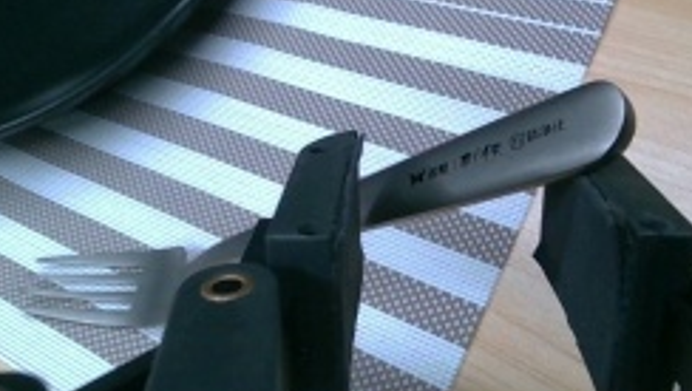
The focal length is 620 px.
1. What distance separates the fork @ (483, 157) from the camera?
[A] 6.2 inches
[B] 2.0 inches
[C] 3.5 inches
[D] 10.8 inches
C
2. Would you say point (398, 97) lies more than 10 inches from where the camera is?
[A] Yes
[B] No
B
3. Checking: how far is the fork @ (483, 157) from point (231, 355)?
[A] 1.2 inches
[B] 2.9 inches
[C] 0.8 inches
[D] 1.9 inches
D
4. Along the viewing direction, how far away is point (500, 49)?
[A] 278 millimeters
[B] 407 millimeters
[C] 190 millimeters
C
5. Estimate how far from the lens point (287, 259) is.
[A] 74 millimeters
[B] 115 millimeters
A
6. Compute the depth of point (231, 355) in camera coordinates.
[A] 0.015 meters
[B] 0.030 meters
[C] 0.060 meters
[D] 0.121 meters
C
